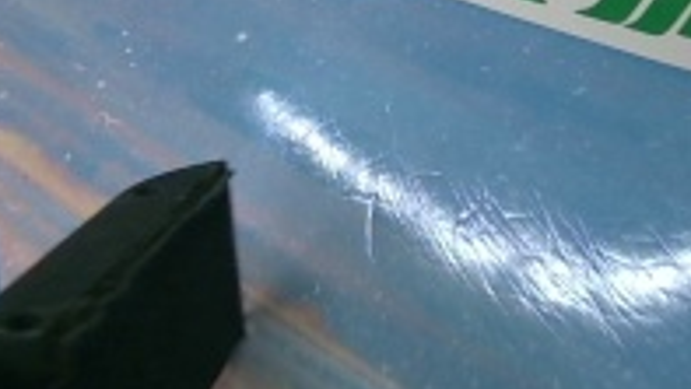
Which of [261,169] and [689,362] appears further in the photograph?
[261,169]

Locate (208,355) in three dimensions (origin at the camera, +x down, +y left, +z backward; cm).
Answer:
(1.7, 1.4, -8.4)

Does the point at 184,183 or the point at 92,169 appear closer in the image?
the point at 184,183

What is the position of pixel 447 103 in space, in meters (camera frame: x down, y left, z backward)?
(-0.011, -0.013, -0.093)

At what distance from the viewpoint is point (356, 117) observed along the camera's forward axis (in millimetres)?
98

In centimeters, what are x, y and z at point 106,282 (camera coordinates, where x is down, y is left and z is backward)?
(0.7, 1.9, -7.0)

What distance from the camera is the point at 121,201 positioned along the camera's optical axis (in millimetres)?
85

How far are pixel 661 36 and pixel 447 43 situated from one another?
0.089ft

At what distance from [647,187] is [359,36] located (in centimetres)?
4.5

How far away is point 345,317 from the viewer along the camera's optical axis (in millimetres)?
86

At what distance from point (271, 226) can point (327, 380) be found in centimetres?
2.1

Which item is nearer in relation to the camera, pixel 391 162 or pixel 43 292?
pixel 43 292

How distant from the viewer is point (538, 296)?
77 mm

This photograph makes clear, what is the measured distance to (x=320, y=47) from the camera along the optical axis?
106 mm

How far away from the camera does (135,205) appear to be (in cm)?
8.4

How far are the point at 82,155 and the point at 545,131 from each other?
0.065 meters

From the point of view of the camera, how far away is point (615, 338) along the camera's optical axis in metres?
0.072

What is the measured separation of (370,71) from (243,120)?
0.018 metres

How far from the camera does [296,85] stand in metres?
0.104

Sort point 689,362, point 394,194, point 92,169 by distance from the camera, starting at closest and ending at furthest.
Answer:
point 689,362 < point 394,194 < point 92,169

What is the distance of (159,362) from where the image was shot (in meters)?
0.075

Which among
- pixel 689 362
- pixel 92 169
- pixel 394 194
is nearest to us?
pixel 689 362

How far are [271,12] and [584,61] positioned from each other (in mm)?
48
